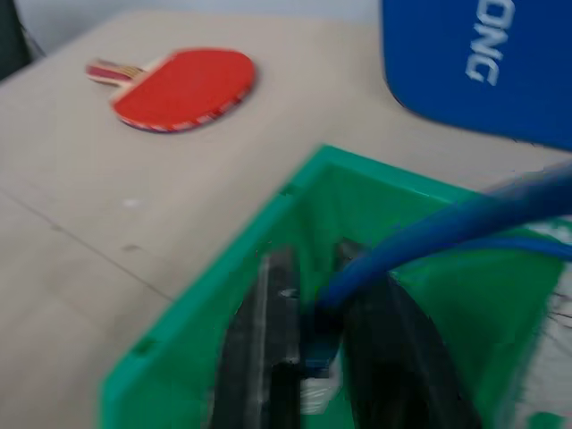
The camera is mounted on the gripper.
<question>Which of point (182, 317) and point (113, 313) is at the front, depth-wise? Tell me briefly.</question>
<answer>Looks like point (182, 317).</answer>
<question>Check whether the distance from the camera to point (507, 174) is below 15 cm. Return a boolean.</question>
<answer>false</answer>
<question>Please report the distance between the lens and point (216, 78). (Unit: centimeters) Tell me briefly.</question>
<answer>39.2 cm from the camera.</answer>
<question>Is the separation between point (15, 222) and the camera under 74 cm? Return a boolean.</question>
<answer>true</answer>
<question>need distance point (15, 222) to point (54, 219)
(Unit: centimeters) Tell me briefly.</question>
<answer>About 4.3 cm apart.</answer>
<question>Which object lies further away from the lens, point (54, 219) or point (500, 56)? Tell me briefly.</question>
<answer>Point (54, 219) sits farther back.</answer>
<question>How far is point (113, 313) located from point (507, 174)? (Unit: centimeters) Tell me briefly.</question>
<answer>roughly 28.0 cm</answer>
